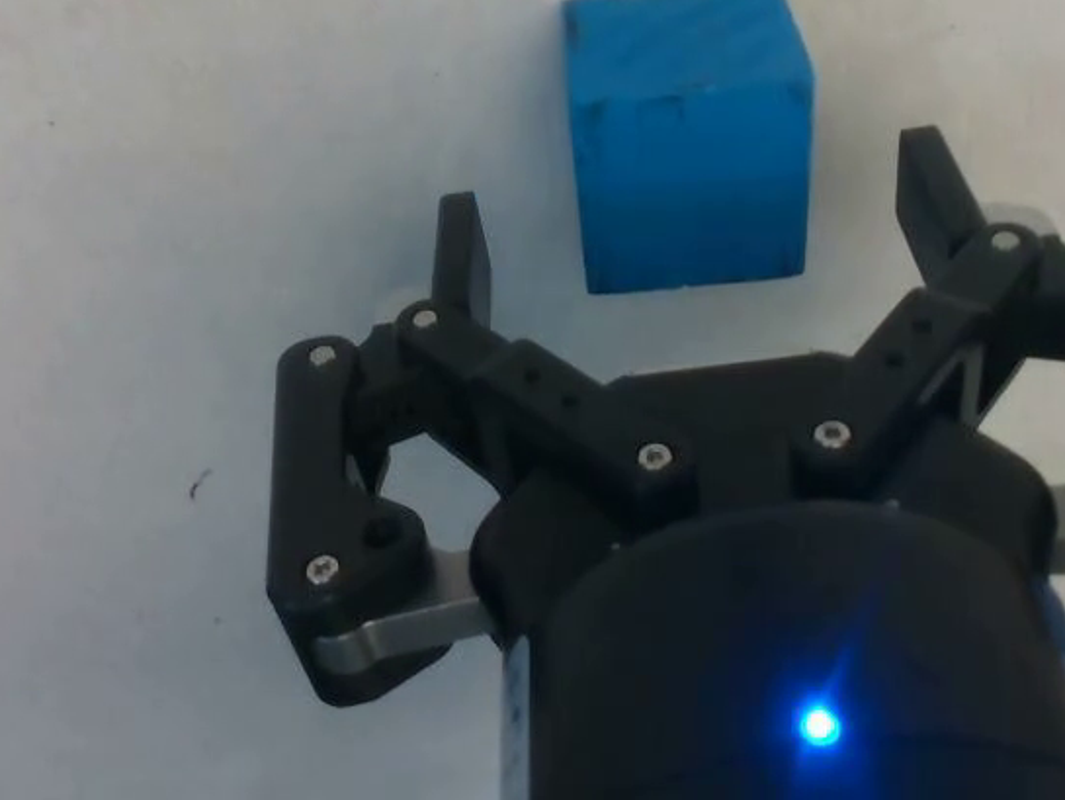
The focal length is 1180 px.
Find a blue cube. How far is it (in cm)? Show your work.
Pixel: (688, 130)
Endpoints: (573, 145), (812, 122)
Apparent size = √((812 - 573)² + (145 - 122)²) = 240 px
Actual size ≈ 4.7 cm
Depth = focal length · actual size / apparent size = 1180 · 4.7 / 240 = 23.1 cm
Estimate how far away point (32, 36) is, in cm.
27.7
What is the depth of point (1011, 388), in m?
0.348
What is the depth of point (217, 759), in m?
0.477
